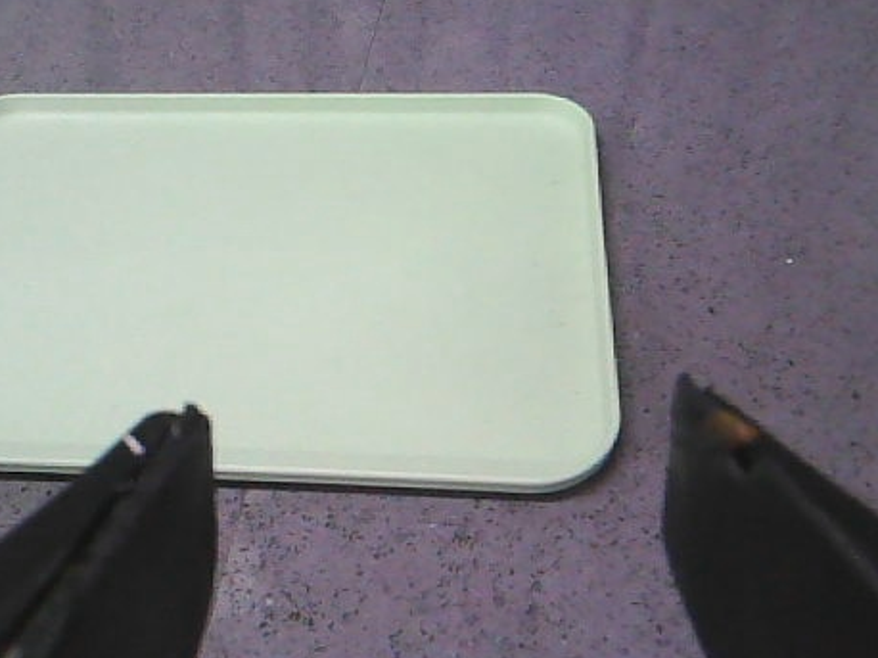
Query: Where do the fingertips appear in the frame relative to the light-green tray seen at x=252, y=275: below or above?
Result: below
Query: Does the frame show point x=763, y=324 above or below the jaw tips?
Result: above
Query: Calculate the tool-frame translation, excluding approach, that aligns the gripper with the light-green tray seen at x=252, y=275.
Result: 3.3 inches left / 4.4 inches down
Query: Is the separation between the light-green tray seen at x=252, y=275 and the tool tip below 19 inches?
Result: yep
